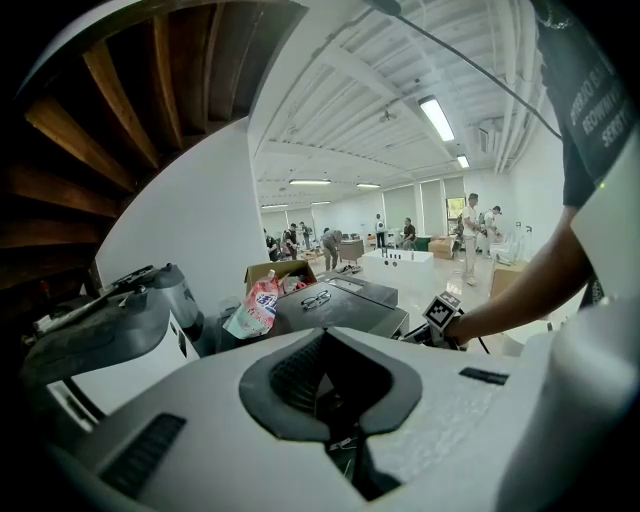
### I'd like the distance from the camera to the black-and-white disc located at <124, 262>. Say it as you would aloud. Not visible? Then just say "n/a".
n/a

### In this picture, how far from the camera is the spot at pixel <323, 171>? Say it as you would aloud.
three hundred eighty-one centimetres

### How far into the scene is the spot at pixel <404, 223>, counting from the camera? Say it as you would aloud.
four hundred sixty-seven centimetres

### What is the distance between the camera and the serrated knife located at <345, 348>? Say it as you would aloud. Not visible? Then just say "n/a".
n/a

